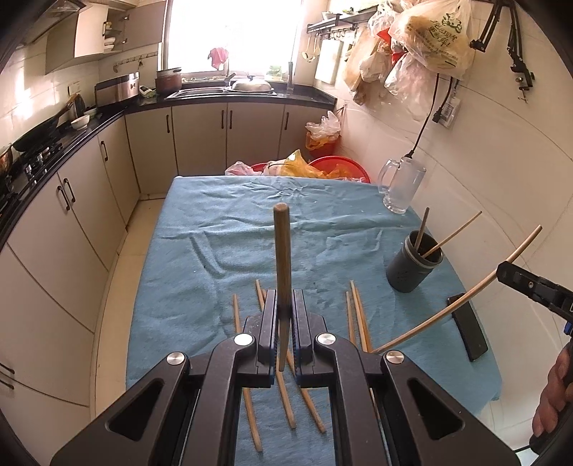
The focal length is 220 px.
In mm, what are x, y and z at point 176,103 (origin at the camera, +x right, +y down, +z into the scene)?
(-687, -854, 1073)

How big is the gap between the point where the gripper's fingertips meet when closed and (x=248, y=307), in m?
0.214

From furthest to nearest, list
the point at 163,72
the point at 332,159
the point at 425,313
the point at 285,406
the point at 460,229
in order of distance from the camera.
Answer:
the point at 163,72 > the point at 332,159 > the point at 425,313 > the point at 460,229 > the point at 285,406

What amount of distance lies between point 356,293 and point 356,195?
32.9cm

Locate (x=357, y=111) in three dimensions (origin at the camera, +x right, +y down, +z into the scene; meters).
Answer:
(0.406, -0.708, 1.029)

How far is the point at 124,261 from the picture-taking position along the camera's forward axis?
1.122 m

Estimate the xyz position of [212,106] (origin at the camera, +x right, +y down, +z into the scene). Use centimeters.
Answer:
(-45.5, -83.3, 115.2)

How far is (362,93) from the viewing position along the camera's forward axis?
0.886 metres

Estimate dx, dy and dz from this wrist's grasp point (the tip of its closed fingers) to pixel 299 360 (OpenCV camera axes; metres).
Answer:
(0.006, 0.009, -0.059)

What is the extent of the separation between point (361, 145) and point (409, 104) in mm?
488

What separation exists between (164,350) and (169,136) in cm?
142.2

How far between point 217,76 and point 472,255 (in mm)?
2049

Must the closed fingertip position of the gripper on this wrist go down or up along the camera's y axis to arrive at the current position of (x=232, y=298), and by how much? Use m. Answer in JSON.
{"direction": "down", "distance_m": 0.059}

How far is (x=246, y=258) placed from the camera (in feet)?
1.276

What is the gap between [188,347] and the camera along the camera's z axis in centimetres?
26.0

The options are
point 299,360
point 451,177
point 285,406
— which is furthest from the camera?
point 451,177

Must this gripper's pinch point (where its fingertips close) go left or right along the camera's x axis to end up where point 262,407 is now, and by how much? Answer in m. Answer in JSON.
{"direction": "left", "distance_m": 0.028}

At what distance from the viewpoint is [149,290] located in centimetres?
30.6

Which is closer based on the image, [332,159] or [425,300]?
[425,300]

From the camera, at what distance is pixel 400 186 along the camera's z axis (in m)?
0.537

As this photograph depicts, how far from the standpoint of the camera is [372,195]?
62.0cm

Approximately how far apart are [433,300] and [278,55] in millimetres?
1992

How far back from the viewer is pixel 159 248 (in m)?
0.367

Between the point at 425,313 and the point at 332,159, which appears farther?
the point at 332,159

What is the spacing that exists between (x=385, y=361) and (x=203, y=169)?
1.631 metres

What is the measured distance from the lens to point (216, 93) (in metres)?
1.191

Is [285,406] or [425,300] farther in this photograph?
[425,300]
